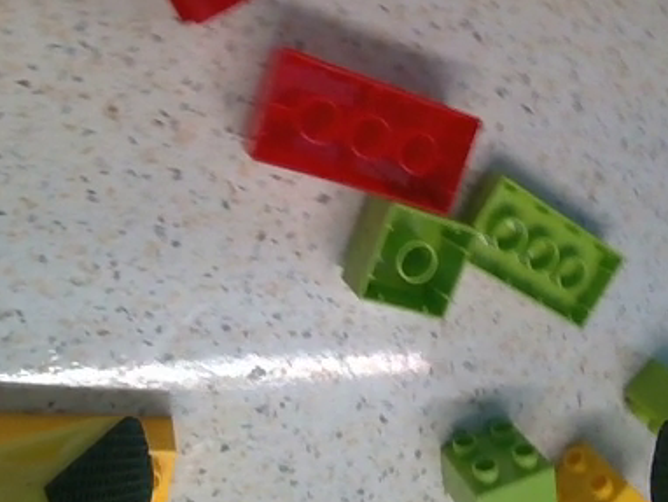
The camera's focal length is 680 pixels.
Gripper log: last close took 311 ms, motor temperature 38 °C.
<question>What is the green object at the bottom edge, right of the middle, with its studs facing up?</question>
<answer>It is a green toy building brick with four studs on top.</answer>
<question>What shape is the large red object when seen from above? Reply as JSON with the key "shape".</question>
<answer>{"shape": "rectangle"}</answer>
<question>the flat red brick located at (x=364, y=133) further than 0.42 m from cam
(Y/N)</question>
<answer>N</answer>
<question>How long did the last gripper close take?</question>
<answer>The last gripper close took 311 ms.</answer>
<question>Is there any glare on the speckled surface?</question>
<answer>Yes, a bright streak of reflected light runs across the left and middle of the surface.</answer>
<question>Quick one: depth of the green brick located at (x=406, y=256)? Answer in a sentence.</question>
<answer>The depth of the green brick located at (x=406, y=256) is 0.212 m.</answer>
